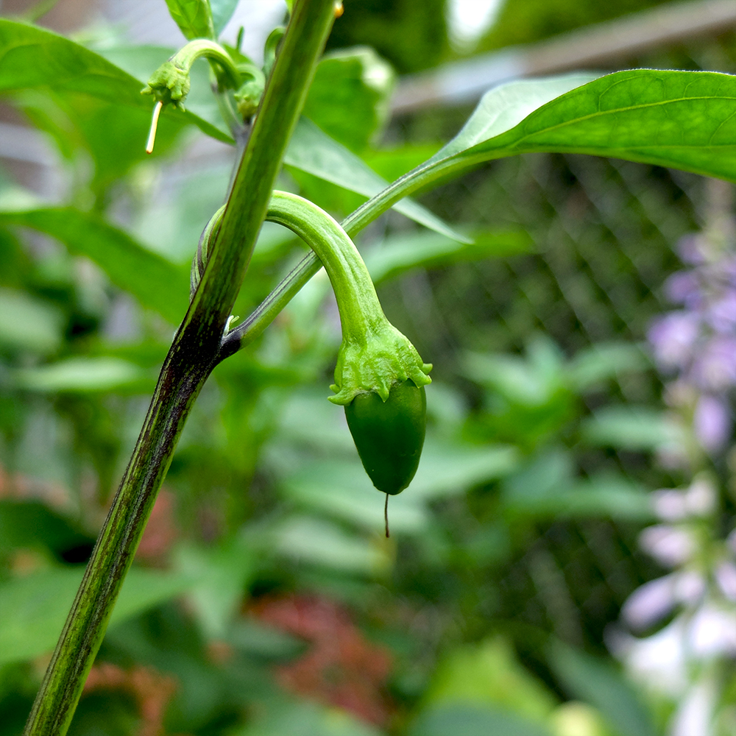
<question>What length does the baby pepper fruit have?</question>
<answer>Somewhere around 15mm.</answer>
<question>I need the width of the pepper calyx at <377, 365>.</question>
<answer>13mm</answer>
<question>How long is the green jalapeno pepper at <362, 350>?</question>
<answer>42mm or so.</answer>
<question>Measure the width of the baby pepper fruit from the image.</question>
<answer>It measures about 10mm.</answer>
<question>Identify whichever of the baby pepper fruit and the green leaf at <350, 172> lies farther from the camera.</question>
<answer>I think the green leaf.</answer>
